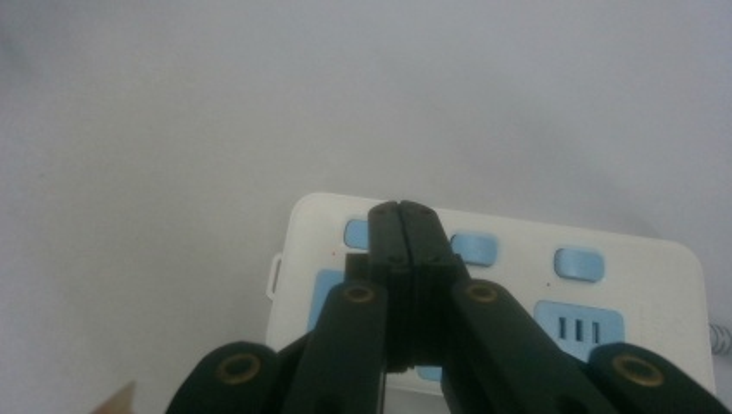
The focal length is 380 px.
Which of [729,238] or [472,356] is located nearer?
[472,356]

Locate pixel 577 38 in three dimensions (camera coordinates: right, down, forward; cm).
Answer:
(11.9, -9.5, 21.0)

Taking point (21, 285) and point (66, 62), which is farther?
point (66, 62)

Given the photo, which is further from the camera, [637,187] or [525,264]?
[637,187]

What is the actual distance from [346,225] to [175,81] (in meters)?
0.130

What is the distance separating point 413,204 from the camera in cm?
12.7

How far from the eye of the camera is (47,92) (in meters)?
0.198

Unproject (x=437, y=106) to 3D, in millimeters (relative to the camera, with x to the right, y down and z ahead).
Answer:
(38, -53, 198)

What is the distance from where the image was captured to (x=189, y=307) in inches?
6.69

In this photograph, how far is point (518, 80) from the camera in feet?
0.665

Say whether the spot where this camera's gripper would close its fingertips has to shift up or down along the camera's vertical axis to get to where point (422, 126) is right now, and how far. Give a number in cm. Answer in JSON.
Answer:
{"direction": "up", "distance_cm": 4.8}

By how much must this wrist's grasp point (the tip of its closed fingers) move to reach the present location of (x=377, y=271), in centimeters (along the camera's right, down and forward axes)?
(-0.6, 0.8, -3.0)

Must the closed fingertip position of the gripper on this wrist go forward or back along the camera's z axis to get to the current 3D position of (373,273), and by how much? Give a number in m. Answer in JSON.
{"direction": "back", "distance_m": 0.030}

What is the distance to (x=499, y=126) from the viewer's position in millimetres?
195

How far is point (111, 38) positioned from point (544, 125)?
9.51 inches

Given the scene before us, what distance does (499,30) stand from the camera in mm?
211

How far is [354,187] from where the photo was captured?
0.186 meters

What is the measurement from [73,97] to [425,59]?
19.0 cm

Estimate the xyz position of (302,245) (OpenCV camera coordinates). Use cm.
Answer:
(-2.5, 1.6, 14.9)

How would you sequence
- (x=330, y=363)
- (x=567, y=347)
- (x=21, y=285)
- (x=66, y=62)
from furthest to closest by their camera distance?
(x=66, y=62) → (x=21, y=285) → (x=567, y=347) → (x=330, y=363)

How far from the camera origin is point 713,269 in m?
0.177

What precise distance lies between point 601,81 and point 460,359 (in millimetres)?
199

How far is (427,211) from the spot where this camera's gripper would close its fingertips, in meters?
0.012

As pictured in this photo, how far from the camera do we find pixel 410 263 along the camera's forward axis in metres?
0.084

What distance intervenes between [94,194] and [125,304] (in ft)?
0.190

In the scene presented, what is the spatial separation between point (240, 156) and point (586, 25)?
8.10 inches

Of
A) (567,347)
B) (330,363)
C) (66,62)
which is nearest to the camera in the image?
(330,363)
